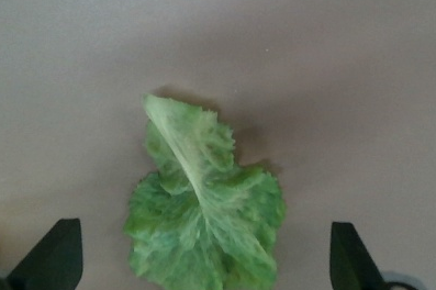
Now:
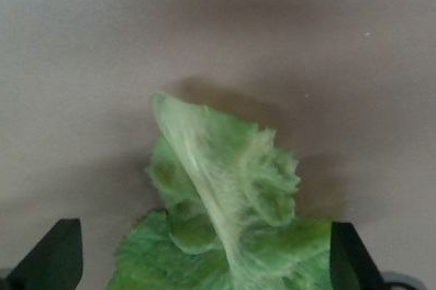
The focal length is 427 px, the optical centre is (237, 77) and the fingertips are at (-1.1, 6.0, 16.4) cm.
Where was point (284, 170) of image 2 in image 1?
[225, 136]
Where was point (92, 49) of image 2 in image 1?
[105, 74]
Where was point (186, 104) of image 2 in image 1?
[159, 98]
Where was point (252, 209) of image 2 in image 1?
[207, 161]
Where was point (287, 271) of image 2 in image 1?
[238, 205]
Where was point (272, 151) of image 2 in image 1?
[216, 124]
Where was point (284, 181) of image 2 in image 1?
[225, 143]
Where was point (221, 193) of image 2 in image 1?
[186, 150]
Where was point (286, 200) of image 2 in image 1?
[228, 154]
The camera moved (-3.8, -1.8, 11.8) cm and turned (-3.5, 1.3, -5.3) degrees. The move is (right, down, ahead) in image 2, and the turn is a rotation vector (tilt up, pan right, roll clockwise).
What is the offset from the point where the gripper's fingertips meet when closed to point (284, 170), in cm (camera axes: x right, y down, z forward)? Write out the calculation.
In image 1: (225, 136)
Lens distortion: small
Without the rotation = (225, 136) rotated by (3.5, -1.3, 5.3) degrees = (211, 108)
Parallax in x = 211 - 284 = -73 px
Pixels from centre = 211 - 237 = -26 px
Depth = (focal length × move right - pixels from centre × move ahead) / parallax = (427 × (-3.8) - (-26) × 11.8) / (-73) = (-1622.6 - (-306.8)) / (-73) = -1315.8 / (-73) = 18.0 cm
Right of the camera = (x - centre x) × depth / focal length = (284 - 237) × 18.0 / 427 = 2.0 cm
Down from the camera = (y - centre y) × depth / focal length = (170 - 77) × 18.0 / 427 = 3.9 cm
From the fingertips = (right, down, depth) - fingertips = (2.0, 3.9, 18.0) - (-1.1, 6.0, 16.4) = (3.1, -2.1, 1.6) cm
Between the fingers? no
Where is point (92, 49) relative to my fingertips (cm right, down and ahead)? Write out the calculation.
In image 1: (105, 74)
Lens distortion: small, but the point shifts too little to triangulate reliably
Depth by eye ≈ 17.2 cm
Right of the camera = (x - centre x) × depth / focal length = (92 - 237) × 17.2 / 427 = -5.8 cm
Down from the camera = (y - centre y) × depth / focal length = (49 - 77) × 17.2 / 427 = -1.1 cm
From the fingertips = (right, down, depth) - fingertips = (-5.8, -1.1, 17.2) - (-1.1, 6.0, 16.4) = (-4.7, -7.1, 0.8) cm
Between the fingers? no
